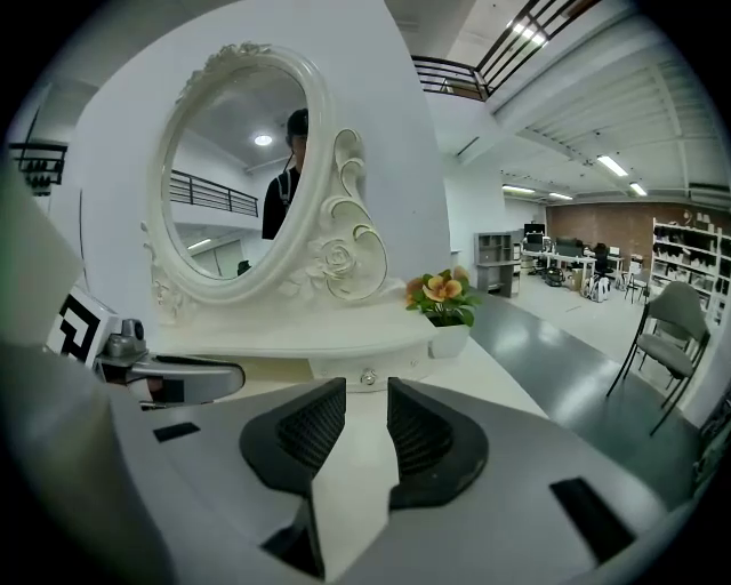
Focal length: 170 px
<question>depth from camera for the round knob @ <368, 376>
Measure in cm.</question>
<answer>21.6</answer>
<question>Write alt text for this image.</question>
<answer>Gripper facing an ornate white dressing table with an oval mirror in a bright, open workspace.</answer>
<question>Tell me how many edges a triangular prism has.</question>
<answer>A triangular prism has nine edges.</answer>
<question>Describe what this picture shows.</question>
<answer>A gripper with two black ridged fingers is held in front of a cream vanity with an ornate oval mirror and a small potted plant, with an open office space in the background.</answer>
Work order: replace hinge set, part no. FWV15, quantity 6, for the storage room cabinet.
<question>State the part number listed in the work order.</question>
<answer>The part number is FWV15.</answer>
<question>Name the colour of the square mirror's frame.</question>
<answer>The mirror is oval; its frame is cream-white.</answer>
